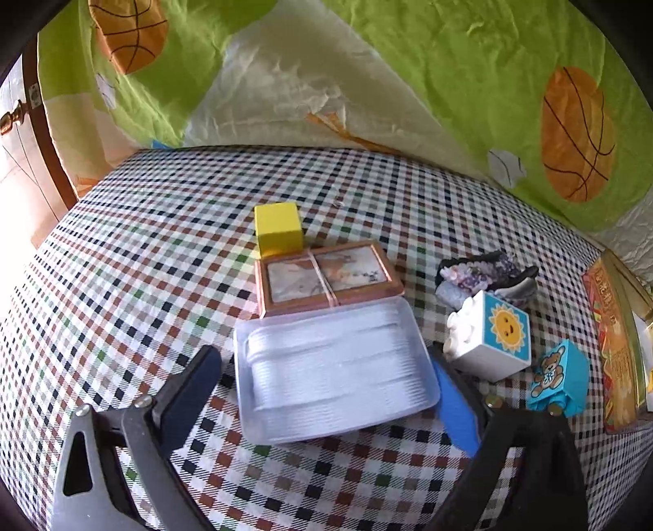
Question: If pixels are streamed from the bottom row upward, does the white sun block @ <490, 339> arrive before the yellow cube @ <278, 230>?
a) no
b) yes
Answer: b) yes

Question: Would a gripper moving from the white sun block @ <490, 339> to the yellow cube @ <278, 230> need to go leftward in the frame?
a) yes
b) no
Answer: a) yes

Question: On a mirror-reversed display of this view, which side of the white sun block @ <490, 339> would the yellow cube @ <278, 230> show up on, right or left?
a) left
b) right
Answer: b) right

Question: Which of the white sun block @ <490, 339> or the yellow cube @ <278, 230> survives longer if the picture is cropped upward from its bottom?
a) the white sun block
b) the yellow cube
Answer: b) the yellow cube

